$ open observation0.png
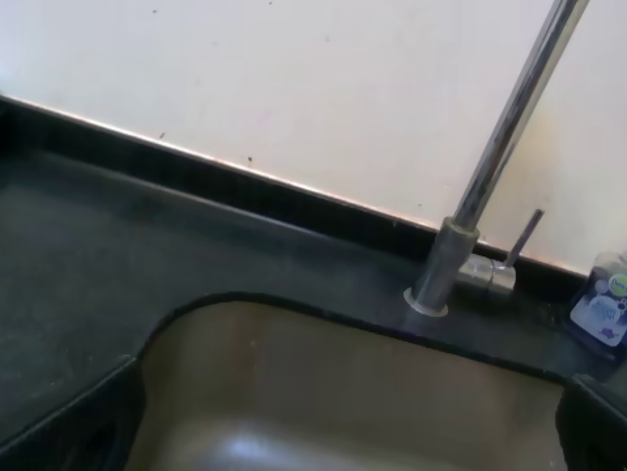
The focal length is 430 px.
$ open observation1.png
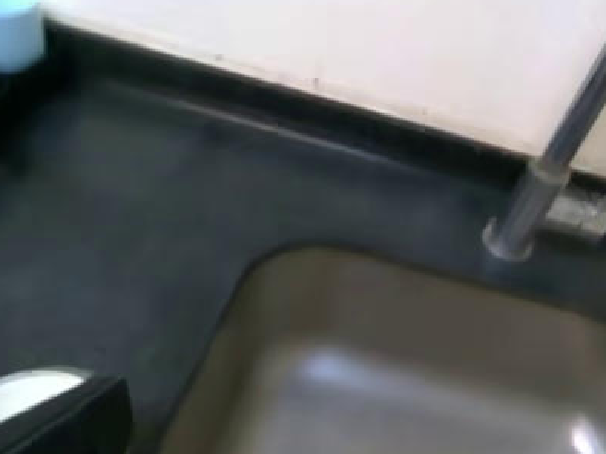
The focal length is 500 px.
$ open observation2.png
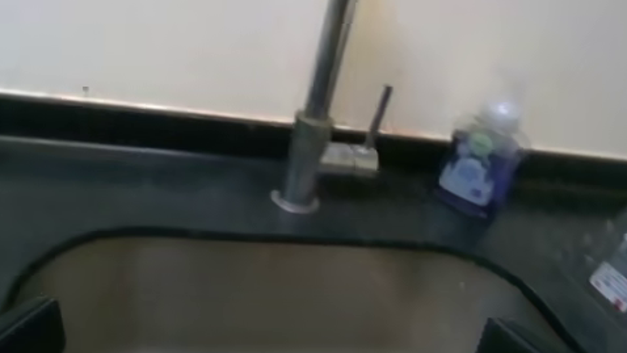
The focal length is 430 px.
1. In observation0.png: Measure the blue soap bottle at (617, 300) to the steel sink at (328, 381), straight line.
0.297 m
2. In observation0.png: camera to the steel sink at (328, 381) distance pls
0.391 m
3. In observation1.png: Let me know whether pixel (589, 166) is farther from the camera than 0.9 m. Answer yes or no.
No
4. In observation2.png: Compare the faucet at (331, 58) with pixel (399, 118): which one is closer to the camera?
The faucet at (331, 58)
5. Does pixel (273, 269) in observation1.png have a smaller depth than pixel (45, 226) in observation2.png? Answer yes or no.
No
